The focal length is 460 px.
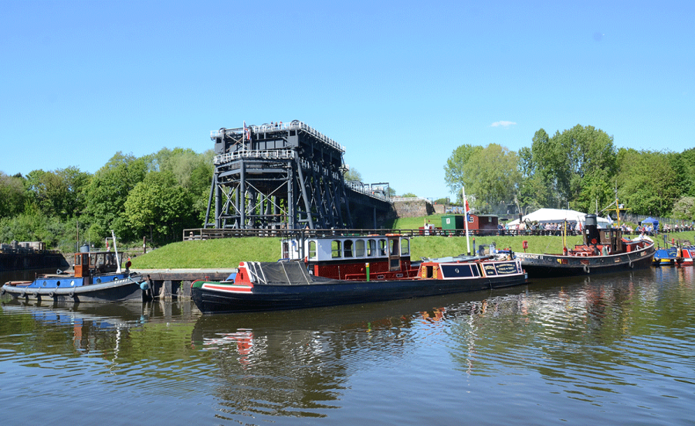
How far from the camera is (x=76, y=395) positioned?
11883mm

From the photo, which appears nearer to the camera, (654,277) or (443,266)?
(443,266)

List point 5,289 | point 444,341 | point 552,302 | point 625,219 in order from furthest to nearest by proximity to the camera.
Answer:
point 625,219
point 5,289
point 552,302
point 444,341

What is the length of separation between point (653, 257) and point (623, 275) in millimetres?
11179

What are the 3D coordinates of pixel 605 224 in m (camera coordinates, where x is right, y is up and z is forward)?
(33.63, -1.51, 60.69)

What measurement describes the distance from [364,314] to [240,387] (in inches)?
430

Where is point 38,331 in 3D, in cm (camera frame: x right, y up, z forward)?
(-1352, -518, 2038)

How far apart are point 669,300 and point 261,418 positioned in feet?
77.8

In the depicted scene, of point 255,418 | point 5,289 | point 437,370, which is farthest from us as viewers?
point 5,289

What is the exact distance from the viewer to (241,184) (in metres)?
52.0

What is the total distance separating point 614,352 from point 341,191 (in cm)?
5845

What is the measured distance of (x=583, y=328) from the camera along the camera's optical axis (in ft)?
60.2

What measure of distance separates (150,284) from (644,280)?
34776 mm

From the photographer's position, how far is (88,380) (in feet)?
43.0

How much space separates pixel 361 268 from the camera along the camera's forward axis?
27656mm

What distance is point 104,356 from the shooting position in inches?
620

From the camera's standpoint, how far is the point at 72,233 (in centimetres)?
7606

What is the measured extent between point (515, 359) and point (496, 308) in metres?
10.1

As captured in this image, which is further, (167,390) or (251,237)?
(251,237)

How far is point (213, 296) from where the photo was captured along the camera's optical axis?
22547 mm

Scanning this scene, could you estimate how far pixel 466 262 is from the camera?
30203mm

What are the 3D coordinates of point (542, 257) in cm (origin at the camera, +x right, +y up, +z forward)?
(1533, -346, 3653)
